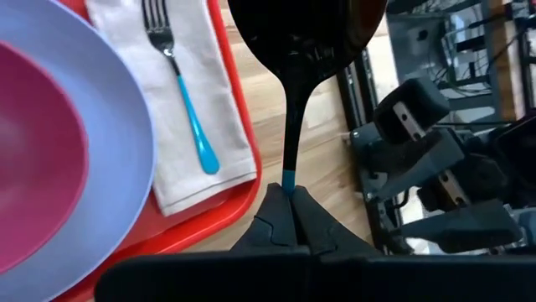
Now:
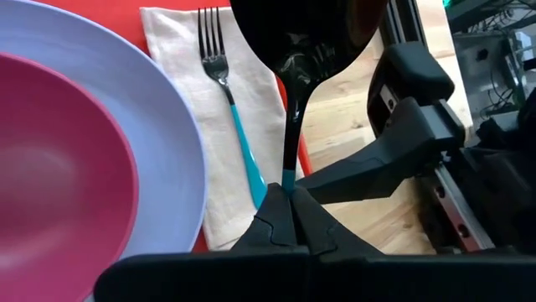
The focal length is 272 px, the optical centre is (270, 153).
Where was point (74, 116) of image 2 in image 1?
[17, 81]
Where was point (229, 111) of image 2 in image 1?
[175, 81]
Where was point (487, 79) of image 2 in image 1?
[425, 58]
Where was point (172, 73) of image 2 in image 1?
[116, 43]
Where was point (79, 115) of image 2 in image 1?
[22, 80]
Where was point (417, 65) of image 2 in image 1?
moved
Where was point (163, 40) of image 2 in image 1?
[105, 9]
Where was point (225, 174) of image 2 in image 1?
[174, 140]
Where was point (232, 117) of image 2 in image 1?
[178, 87]
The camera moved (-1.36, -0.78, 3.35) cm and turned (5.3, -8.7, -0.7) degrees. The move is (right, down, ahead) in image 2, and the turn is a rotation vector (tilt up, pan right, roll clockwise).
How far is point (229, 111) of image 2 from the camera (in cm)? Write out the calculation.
Match in image 1: (175, 81)
Lens distortion: small
Without the rotation = (175, 81) rotated by (-5.3, 8.7, 0.7) degrees = (221, 109)
Disparity in x = 221 - 229 = -8 px, too small to triangulate
Depth ≈ 27.3 cm
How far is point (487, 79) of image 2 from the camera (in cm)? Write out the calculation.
Match in image 1: (425, 58)
Lens distortion: small
Without the rotation = (425, 58) rotated by (-5.3, 8.7, 0.7) degrees = (481, 79)
Disparity in x = 481 - 487 = -6 px, too small to triangulate
Depth ≈ 186.5 cm
